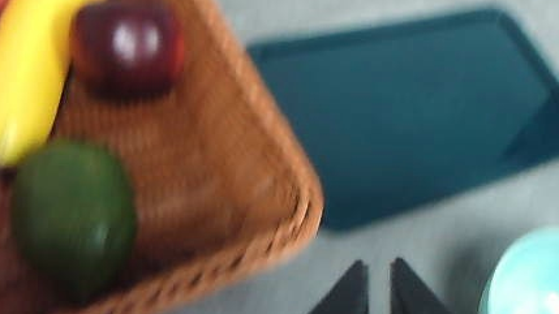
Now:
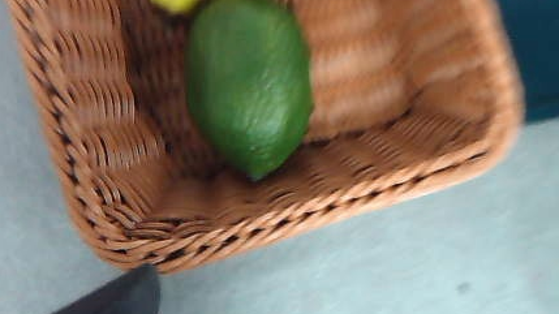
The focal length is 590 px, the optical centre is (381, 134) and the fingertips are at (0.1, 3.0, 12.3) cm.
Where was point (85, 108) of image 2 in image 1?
out of view
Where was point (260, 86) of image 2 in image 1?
[81, 203]
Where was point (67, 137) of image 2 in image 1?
out of view
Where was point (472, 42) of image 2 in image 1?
[275, 153]
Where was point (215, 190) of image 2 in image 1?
out of view
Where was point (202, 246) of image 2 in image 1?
out of view
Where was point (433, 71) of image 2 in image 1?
[252, 190]
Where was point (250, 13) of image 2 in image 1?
[72, 151]
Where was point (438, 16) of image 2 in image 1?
[247, 143]
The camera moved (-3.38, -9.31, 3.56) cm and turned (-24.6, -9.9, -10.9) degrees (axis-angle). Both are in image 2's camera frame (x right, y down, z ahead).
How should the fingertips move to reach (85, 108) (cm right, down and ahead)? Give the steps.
Match in image 1: out of view, so can't triangulate
Estimated depth ≈ 24.3 cm
Right of the camera = (x - centre x) * depth / focal length = (85 - 381) * 24.3 / 590 = -12.2 cm
Down from the camera = (y - centre y) * depth / focal length = (108 - 134) * 24.3 / 590 = -1.1 cm
From the fingertips = (right, down, depth) - fingertips = (-12.2, -1.1, 24.3) - (0.1, 3.0, 12.3) = (-12.3, -4.1, 12.0) cm
Would the fingertips close on that exact spot? no
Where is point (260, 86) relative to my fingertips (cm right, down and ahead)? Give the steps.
Match in image 1: (81, 203)
Lens distortion: small
With the camera's turn undone = (81, 203) rotated by (24.6, 9.9, 10.9) degrees = (204, -101)
Parallax in y = -101 - 86 = -187 px
Pixels from centre = -101 - 134 = -235 px
Depth = (focal length * move down - pixels from centre * move ahead) / parallax = (590 * (-9.31) - (-235) * 3.56) / (-187) = (-5492.9 - (-836.6)) / (-187) = -4656.3 / (-187) = 24.9 cm
Right of the camera = (x - centre x) * depth / focal length = (260 - 381) * 24.9 / 590 = -5.1 cm
Down from the camera = (y - centre y) * depth / focal length = (86 - 134) * 24.9 / 590 = -2.0 cm
From the fingertips = (right, down, depth) - fingertips = (-5.1, -2.0, 24.9) - (0.1, 3.0, 12.3) = (-5.2, -5.0, 12.6) cm
Would the fingertips close on that exact spot? no
